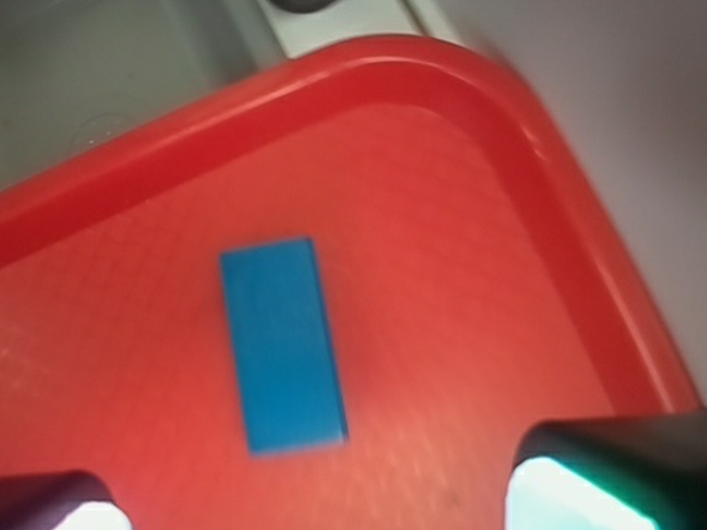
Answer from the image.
the spot at pixel x=277, y=407 distance from viewpoint (inches): 5.7
the spot at pixel x=420, y=181 z-depth (inches): 6.8
3D dist the spot at pixel x=322, y=151 to the spot at pixel x=420, y=181 (inches): 1.4
the spot at pixel x=322, y=151 observed depth (inches): 6.8
the spot at pixel x=280, y=412 z distance from camera (inches): 5.7
